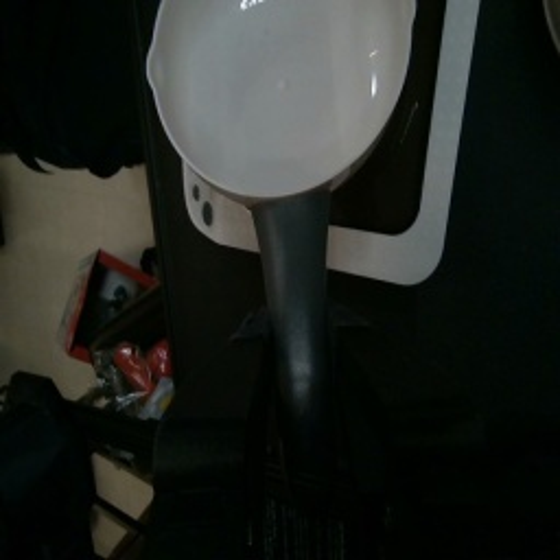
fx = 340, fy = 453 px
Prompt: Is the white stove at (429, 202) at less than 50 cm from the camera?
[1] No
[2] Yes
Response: 2

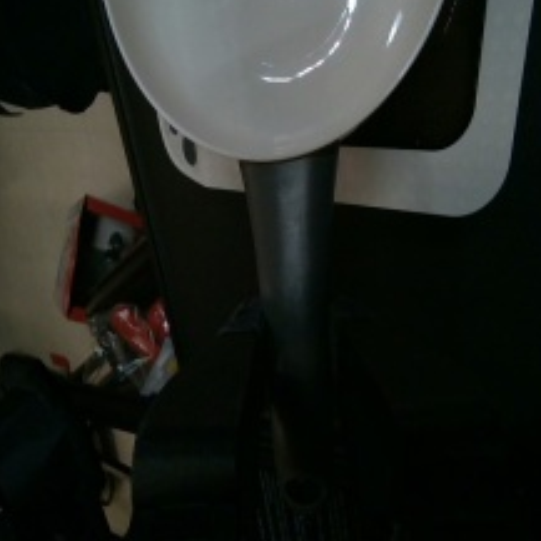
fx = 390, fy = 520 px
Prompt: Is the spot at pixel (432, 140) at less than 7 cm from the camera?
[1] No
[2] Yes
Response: 1

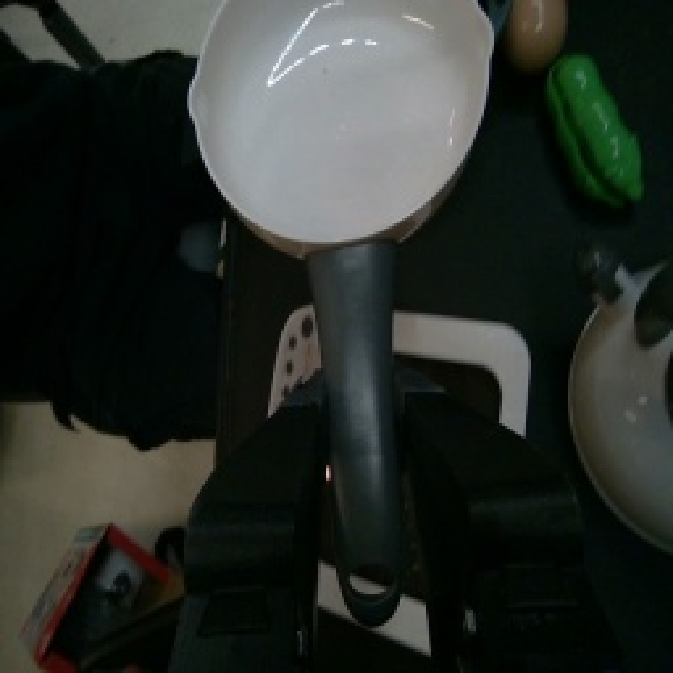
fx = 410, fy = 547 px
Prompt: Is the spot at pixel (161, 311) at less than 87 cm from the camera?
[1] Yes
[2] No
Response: 1

